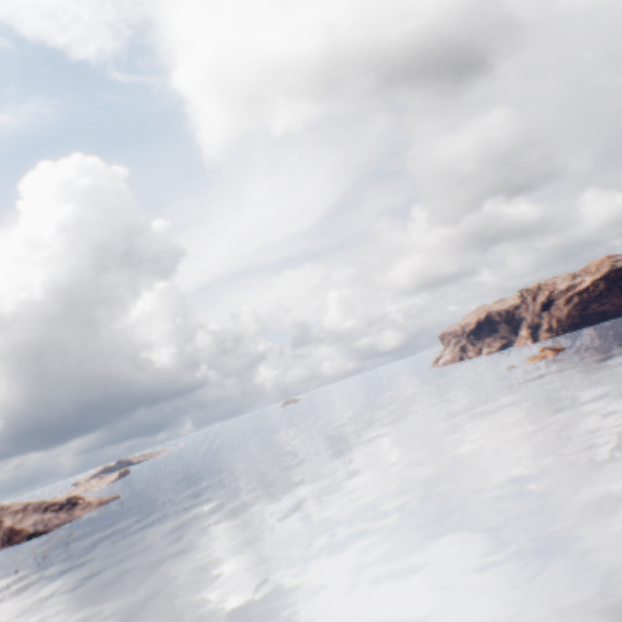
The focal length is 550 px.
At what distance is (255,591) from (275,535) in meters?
12.9

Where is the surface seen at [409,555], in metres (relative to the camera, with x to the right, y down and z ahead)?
(5.67, 14.78, 35.50)

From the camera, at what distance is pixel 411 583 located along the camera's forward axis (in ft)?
103

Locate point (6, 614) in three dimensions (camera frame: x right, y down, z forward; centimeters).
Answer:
(-3130, 3068, 5545)

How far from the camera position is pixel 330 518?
50313 millimetres

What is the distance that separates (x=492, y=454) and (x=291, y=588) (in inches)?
984

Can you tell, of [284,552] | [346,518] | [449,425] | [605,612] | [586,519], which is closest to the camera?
[605,612]

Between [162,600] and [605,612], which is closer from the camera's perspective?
[605,612]

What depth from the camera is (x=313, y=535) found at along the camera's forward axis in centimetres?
4687

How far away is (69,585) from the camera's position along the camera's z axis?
58.8 metres

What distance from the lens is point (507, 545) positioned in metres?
32.3

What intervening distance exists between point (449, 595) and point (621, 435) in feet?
79.9

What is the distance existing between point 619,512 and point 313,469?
5061 cm

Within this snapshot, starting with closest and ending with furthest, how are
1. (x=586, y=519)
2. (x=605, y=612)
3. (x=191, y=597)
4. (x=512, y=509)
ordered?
(x=605, y=612) < (x=586, y=519) < (x=512, y=509) < (x=191, y=597)

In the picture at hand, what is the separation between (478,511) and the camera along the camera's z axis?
39.4 metres

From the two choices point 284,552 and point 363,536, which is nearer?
point 363,536

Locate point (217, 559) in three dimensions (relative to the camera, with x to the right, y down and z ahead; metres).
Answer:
(-8.60, 21.60, 49.31)

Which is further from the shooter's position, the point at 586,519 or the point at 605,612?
the point at 586,519

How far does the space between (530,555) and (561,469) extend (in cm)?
1383

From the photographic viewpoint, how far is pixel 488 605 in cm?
2653

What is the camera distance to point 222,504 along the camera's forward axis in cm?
7604

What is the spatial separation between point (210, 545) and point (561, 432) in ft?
114

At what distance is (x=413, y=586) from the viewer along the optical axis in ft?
102
